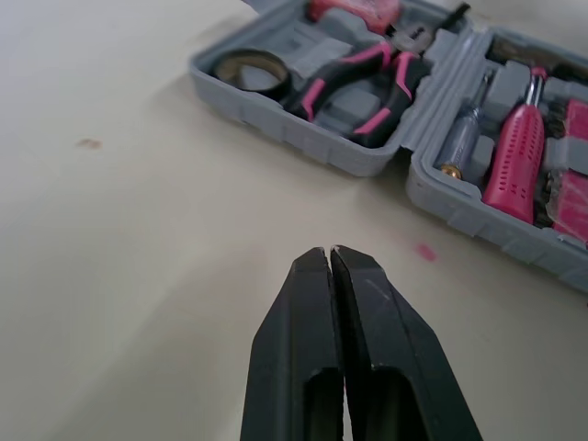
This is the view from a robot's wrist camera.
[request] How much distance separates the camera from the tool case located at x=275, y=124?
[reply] 17.0 centimeters
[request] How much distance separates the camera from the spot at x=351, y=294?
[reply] 7.2 centimeters
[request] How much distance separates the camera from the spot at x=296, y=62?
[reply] 20.3 centimeters
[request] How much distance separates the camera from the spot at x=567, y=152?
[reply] 18.5 centimeters
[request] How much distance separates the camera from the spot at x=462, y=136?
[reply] 18.6 centimeters
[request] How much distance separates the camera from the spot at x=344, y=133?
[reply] 17.7 centimeters
